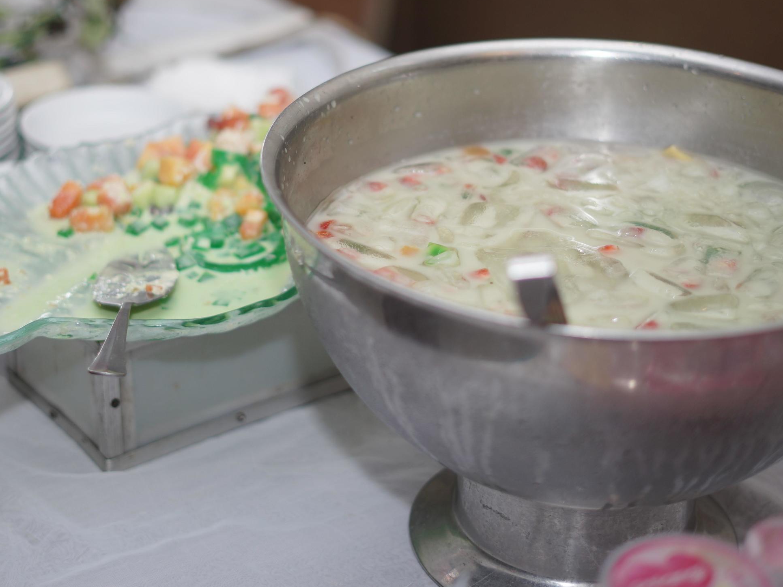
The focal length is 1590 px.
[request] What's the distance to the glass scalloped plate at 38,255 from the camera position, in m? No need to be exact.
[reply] 1.16 m
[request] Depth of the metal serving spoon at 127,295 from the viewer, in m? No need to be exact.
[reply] 1.09 m
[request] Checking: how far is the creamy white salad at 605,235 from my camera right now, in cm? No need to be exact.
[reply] 108 cm
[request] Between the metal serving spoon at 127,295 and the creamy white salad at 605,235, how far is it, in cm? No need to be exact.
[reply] 33 cm
